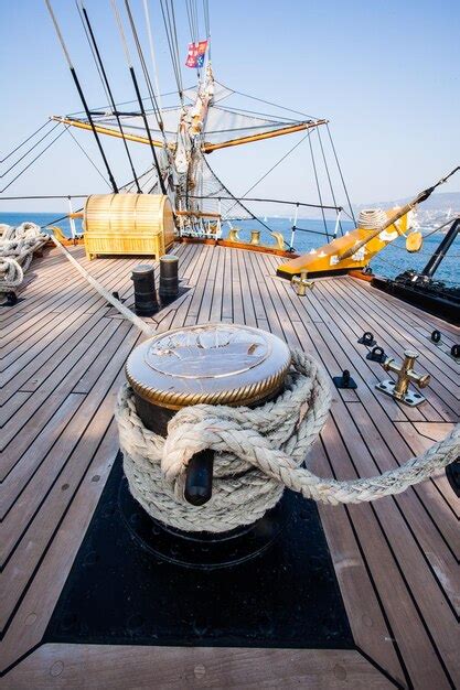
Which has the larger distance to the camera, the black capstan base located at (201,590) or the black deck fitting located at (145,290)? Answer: the black deck fitting
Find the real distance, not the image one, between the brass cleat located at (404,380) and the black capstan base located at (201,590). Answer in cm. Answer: 145.9 cm
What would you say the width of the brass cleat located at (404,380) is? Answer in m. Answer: 0.286 m
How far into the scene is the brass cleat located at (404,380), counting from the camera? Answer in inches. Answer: 82.7 in
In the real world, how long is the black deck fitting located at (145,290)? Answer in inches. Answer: 16.0 in
